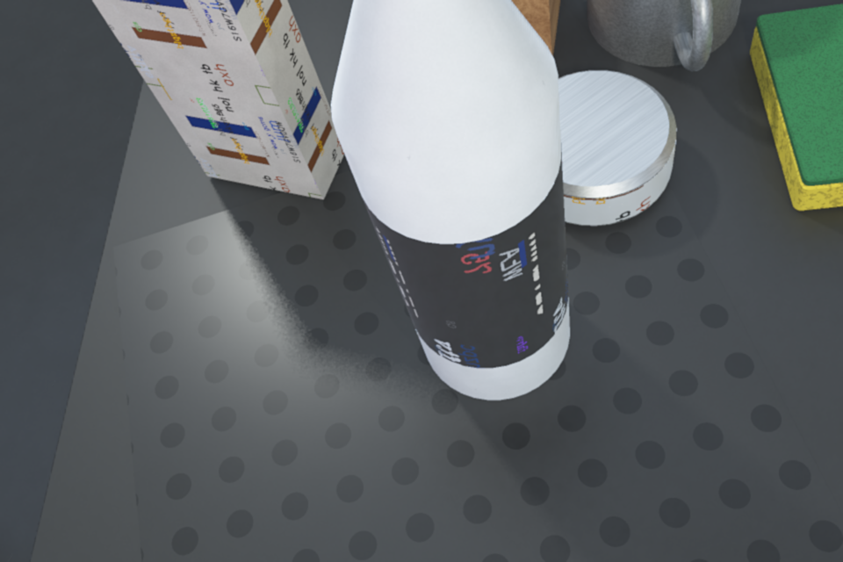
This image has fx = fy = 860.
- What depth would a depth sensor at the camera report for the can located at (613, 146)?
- 45 centimeters
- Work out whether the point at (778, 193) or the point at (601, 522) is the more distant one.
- The point at (778, 193)
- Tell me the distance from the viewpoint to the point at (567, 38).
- 54 centimeters
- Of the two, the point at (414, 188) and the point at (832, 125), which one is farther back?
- The point at (832, 125)
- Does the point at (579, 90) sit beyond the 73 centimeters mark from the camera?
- No
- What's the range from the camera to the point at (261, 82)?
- 42 centimeters
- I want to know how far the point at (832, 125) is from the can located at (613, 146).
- 11 centimeters
